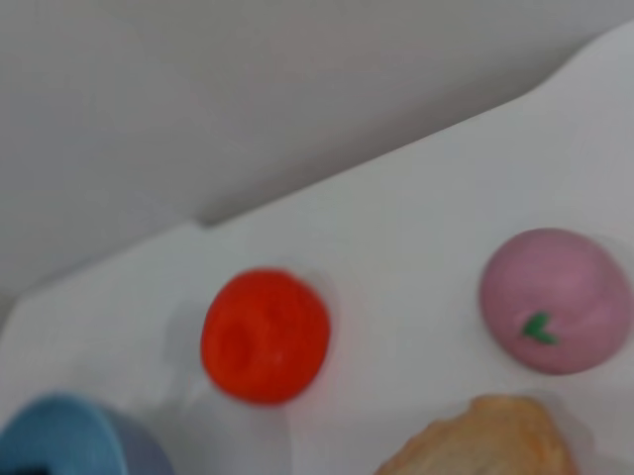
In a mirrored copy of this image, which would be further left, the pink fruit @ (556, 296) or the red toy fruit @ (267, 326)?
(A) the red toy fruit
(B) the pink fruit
B
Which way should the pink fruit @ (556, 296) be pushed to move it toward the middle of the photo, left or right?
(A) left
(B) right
A
